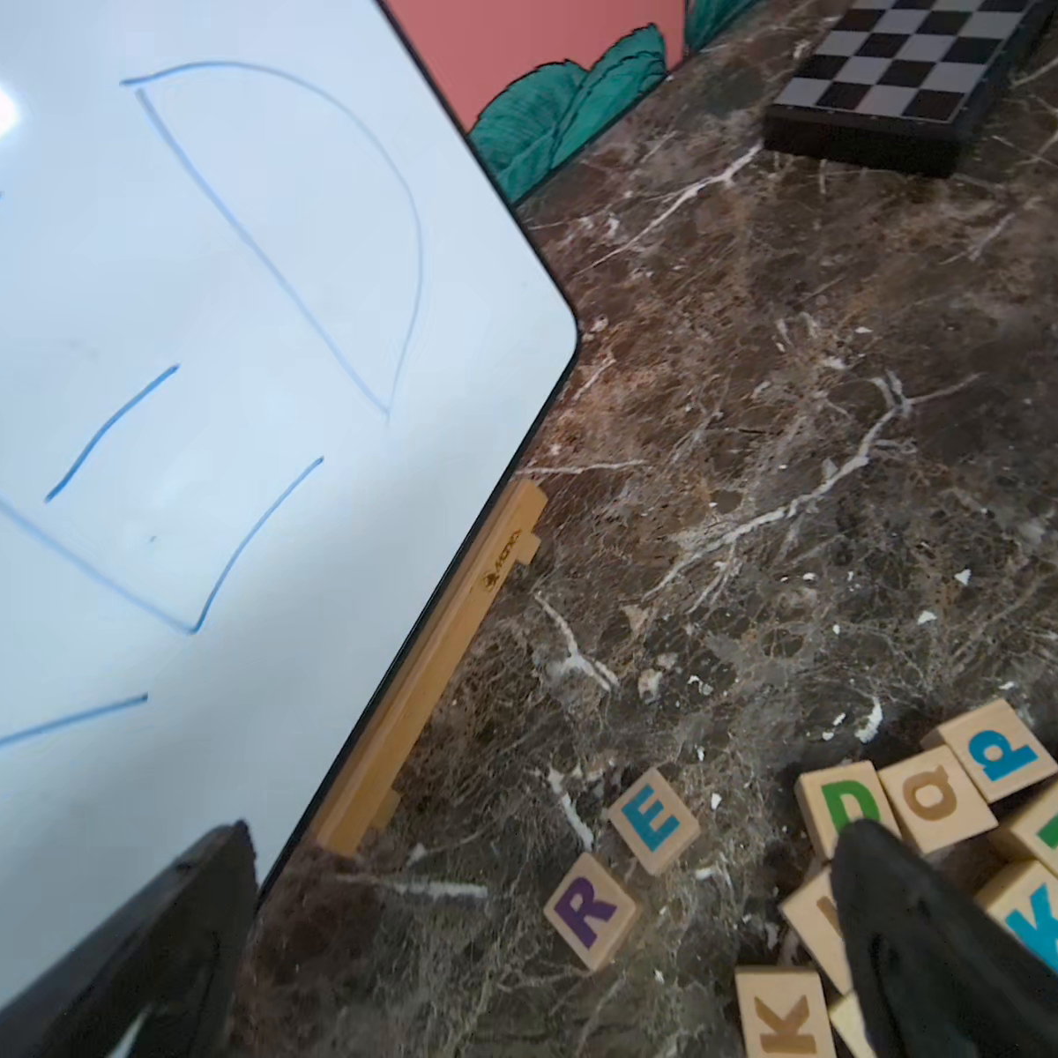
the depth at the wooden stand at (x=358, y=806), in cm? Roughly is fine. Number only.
27
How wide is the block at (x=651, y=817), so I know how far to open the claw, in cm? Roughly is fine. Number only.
3
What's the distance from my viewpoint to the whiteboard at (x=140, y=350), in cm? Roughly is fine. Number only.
22
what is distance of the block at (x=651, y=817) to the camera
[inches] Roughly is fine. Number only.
10
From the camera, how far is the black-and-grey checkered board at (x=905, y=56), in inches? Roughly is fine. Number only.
18
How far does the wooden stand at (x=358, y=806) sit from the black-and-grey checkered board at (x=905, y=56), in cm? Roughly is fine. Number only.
61
